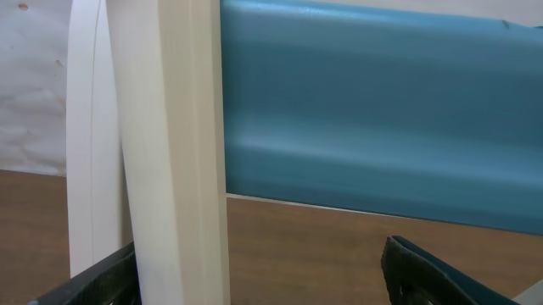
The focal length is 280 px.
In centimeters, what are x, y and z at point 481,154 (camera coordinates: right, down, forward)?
(7.9, 0.0, 10.2)

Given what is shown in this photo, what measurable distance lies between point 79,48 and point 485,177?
0.160m

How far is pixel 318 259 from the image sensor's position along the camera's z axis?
35.1 centimetres

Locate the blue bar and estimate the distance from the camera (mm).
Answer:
[383,119], 103 mm

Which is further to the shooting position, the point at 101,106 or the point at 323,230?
the point at 323,230

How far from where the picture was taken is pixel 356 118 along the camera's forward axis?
0.341 feet

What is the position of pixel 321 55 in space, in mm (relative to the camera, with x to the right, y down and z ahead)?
(18, -35, 99)

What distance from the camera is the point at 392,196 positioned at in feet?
0.358

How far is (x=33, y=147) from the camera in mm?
425

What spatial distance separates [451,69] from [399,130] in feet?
0.089

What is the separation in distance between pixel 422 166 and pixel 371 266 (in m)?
0.285

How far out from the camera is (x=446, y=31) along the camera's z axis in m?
0.093

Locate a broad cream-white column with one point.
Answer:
(170, 152)

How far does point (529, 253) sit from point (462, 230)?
7.9 centimetres

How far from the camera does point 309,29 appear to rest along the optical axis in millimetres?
96

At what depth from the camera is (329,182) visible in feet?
0.361

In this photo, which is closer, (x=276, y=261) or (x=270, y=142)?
(x=270, y=142)

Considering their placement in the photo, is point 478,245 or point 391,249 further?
point 478,245

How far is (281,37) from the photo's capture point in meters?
0.098
